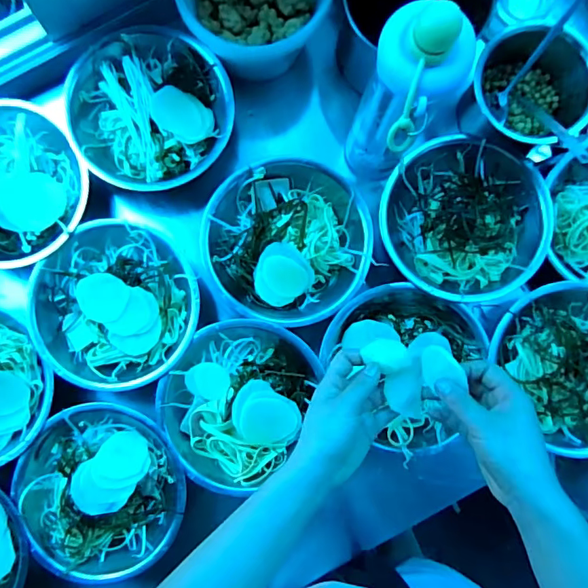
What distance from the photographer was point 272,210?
0.579 m

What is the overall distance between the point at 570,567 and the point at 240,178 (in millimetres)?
470

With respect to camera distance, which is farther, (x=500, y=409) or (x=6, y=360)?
(x=6, y=360)

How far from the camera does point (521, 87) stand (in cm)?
62.9

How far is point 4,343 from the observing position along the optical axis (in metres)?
0.543

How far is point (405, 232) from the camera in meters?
0.602

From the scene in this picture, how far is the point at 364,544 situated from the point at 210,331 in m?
0.328

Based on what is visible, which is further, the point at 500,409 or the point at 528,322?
the point at 528,322

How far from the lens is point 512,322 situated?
57.2 cm

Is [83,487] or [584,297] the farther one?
[584,297]

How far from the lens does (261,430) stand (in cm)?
54.1

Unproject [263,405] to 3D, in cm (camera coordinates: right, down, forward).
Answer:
(-3.6, 12.7, 54.2)

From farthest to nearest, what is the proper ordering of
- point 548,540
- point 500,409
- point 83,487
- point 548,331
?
point 548,331 > point 83,487 > point 500,409 > point 548,540

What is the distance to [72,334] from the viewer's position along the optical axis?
1.812 ft

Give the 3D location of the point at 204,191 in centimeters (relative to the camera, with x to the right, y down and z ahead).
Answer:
(-11.3, -12.2, 61.2)

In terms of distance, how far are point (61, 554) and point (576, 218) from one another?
2.250 feet

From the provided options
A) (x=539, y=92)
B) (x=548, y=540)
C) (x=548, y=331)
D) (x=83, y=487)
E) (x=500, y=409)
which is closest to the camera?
(x=548, y=540)

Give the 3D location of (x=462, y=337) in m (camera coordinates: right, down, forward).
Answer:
(0.186, 0.052, 0.565)

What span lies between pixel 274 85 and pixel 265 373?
1.150 feet

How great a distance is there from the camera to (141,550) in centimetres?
52.5

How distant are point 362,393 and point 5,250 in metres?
0.435

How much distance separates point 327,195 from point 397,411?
0.890ft

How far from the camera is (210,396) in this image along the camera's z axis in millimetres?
547
